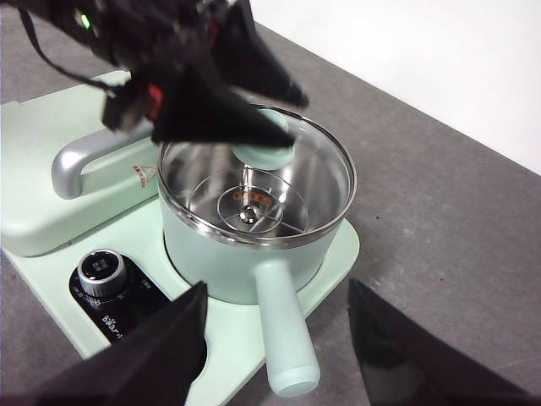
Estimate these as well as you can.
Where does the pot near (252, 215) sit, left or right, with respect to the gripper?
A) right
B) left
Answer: B) left
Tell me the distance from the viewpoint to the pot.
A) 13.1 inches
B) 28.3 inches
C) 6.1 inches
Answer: A) 13.1 inches
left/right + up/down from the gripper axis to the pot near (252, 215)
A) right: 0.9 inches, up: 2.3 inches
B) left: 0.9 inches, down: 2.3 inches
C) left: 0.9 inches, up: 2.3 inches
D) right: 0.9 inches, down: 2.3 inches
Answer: B) left: 0.9 inches, down: 2.3 inches
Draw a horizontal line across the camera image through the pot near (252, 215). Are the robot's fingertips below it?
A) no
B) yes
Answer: B) yes
